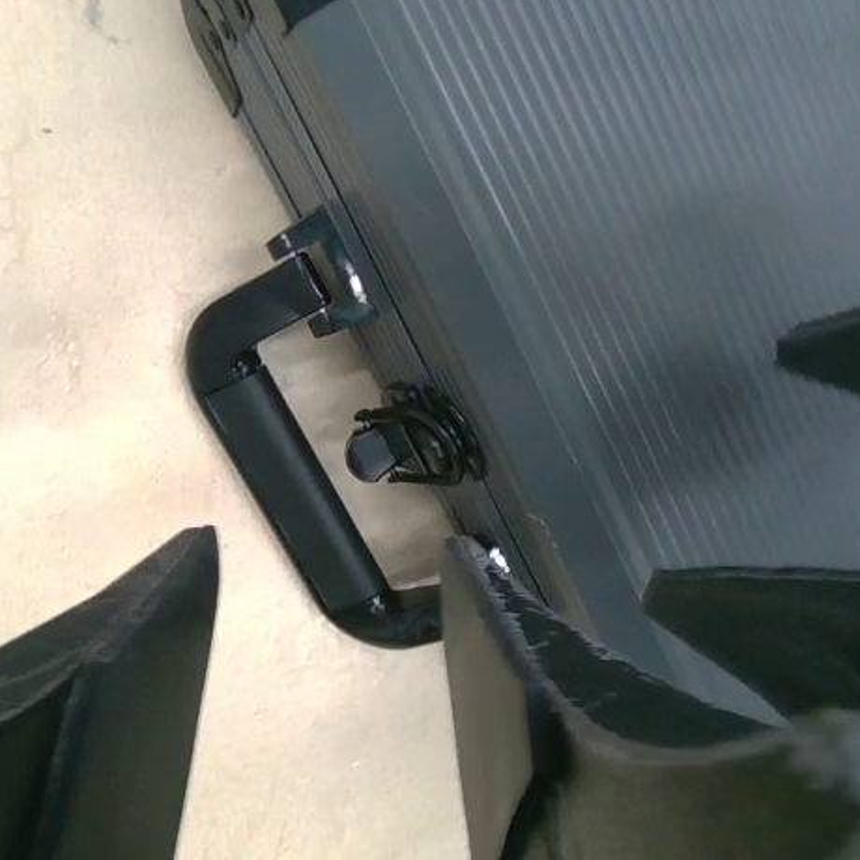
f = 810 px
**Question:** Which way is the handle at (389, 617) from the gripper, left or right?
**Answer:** right

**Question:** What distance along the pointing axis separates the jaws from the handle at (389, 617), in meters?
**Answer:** 0.055

